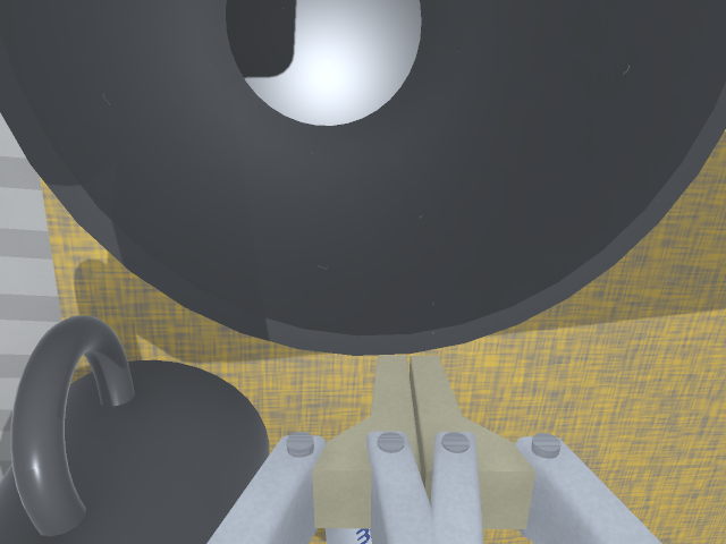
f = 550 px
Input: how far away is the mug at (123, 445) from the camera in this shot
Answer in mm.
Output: I'd estimate 148 mm.
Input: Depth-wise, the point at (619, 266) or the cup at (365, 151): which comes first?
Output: The cup at (365, 151) is closer.
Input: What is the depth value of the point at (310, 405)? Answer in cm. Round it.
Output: 20 cm from the camera.
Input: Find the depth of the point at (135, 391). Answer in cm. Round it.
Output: Roughly 17 cm.
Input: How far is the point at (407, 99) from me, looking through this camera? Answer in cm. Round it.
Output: It's roughly 15 cm from the lens.
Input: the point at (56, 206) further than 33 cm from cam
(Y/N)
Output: N
